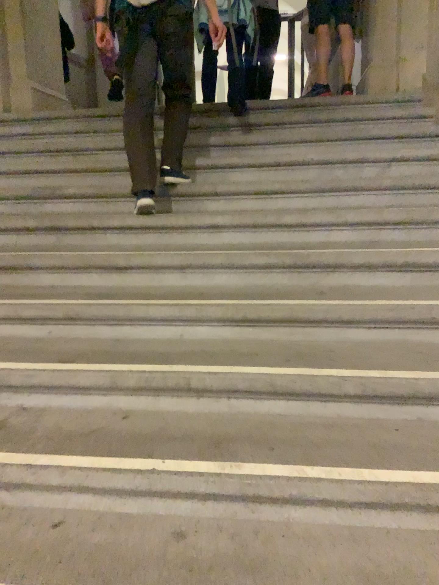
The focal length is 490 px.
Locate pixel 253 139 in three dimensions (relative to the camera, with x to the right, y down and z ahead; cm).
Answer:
(23, -94, 314)

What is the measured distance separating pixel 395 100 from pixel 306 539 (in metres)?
3.28

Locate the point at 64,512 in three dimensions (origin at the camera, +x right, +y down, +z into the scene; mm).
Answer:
(-433, 633, 1372)

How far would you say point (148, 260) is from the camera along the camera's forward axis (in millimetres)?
2252

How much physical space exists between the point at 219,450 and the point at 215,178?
183cm

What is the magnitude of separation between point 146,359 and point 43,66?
12.6 feet

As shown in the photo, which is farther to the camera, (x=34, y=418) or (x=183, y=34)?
(x=183, y=34)

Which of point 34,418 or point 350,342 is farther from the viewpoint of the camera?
point 350,342

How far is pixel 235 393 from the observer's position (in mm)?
1597

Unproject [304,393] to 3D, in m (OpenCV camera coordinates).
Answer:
(0.27, 0.34, 1.55)

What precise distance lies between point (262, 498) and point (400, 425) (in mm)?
496

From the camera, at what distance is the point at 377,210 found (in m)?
2.42

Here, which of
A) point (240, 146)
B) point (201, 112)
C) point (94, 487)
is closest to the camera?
point (94, 487)

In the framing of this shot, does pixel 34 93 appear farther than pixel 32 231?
Yes

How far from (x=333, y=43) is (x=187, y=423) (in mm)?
3383

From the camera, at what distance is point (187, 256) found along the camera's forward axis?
226 cm

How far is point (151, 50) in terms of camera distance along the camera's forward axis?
8.19ft

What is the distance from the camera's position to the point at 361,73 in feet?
12.6

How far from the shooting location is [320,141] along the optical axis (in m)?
3.02

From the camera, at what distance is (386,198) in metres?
2.50

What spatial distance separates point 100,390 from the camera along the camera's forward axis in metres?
1.65

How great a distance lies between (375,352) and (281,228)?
34.8 inches

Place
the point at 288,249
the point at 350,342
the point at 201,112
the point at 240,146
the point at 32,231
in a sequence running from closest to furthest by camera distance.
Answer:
the point at 350,342
the point at 288,249
the point at 32,231
the point at 240,146
the point at 201,112
